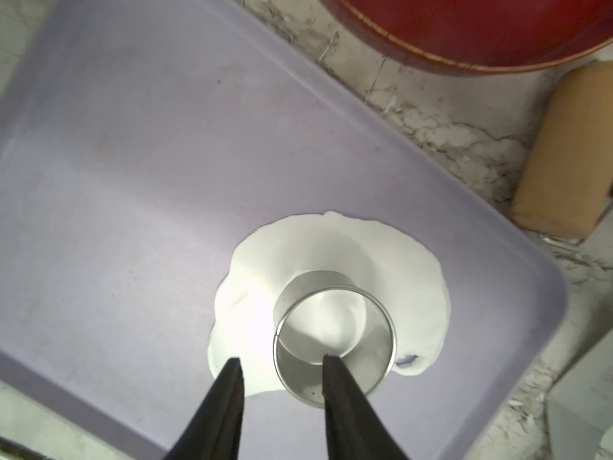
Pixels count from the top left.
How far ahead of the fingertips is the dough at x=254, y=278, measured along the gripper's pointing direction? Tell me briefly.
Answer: 0.083 metres forward.
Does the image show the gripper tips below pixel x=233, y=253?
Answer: Yes.
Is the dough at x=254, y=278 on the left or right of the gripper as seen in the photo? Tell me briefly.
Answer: Hmm, left.
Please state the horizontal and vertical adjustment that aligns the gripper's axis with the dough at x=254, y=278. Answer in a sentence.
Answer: Shift 0.017 metres left and 0.021 metres down.
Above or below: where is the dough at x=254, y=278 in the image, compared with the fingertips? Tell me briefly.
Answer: The dough at x=254, y=278 appears above the fingertips in the image.
